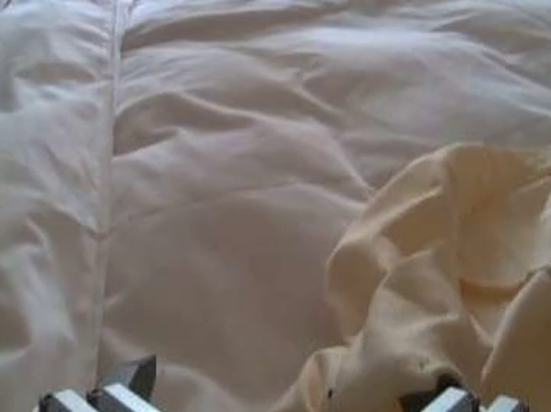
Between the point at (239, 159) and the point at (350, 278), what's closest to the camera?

point at (350, 278)

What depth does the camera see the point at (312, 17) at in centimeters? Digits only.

86.8

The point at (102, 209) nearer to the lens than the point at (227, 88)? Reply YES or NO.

YES

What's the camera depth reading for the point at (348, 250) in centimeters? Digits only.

40.8

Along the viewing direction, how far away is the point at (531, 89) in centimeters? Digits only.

62.6

